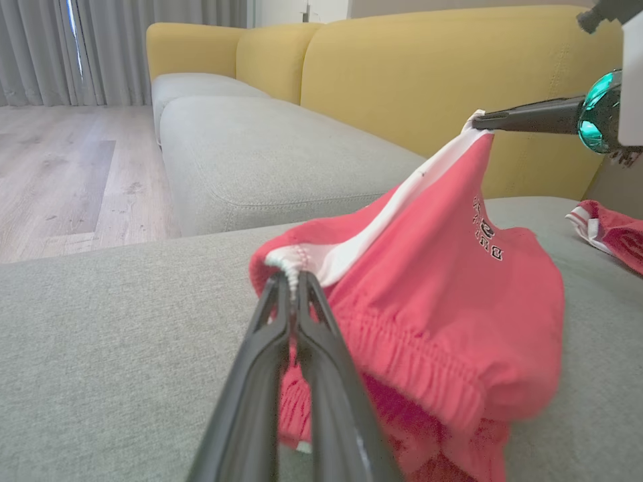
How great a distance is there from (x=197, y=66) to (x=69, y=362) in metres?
2.64

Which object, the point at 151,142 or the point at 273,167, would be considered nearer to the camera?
the point at 273,167

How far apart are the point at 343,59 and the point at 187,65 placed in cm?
164.2

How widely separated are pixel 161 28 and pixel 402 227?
2.78 metres

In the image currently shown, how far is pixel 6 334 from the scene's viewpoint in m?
0.18

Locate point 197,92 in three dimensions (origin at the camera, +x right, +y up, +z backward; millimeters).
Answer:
(-547, 658, -1417)

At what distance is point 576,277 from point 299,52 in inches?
59.32

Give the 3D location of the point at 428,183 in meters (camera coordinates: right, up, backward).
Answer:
(0.065, 0.035, -0.209)

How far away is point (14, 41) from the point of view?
2.35 m

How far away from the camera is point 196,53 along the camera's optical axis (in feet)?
7.51

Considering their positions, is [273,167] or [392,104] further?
[392,104]

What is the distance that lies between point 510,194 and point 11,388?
0.82 metres

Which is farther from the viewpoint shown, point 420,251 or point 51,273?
point 51,273

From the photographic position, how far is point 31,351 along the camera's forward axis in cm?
17.2

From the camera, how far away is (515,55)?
67.0cm

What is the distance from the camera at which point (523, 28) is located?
0.67 m

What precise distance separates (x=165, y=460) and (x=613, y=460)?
0.715 feet

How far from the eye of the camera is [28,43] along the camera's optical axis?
2.39 meters

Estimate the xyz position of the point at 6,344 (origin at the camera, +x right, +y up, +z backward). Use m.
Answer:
(-0.191, -0.063, -0.174)

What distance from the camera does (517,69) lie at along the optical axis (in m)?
0.67

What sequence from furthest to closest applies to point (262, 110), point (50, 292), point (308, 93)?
point (308, 93), point (262, 110), point (50, 292)

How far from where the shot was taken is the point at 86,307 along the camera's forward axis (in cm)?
21.0

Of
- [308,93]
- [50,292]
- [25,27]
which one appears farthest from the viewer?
[25,27]
